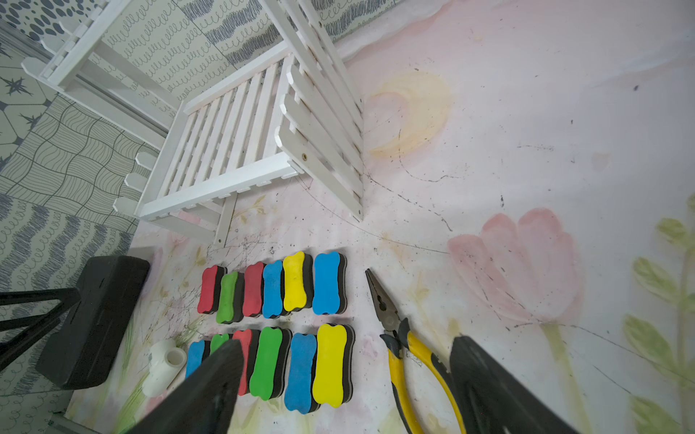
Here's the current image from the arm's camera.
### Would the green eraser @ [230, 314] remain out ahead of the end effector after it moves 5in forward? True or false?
true

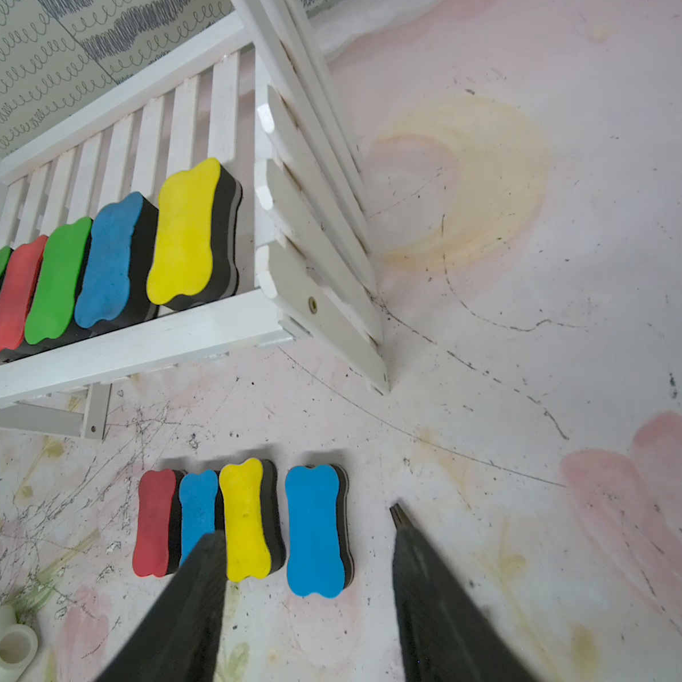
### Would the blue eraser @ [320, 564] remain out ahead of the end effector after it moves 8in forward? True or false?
false

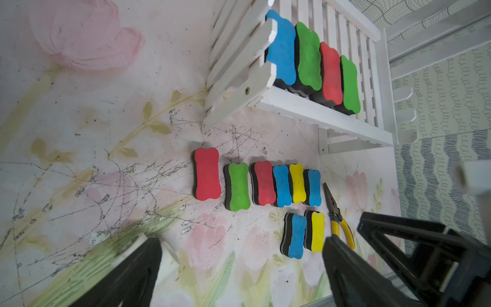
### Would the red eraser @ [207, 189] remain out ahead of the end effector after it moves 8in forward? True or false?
false

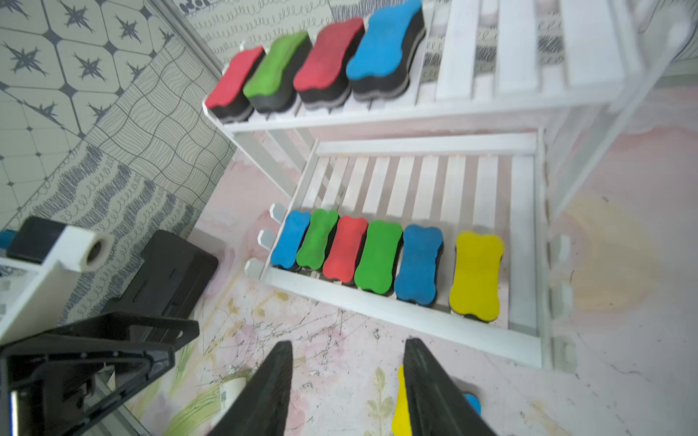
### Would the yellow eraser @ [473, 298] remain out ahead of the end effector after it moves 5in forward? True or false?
false

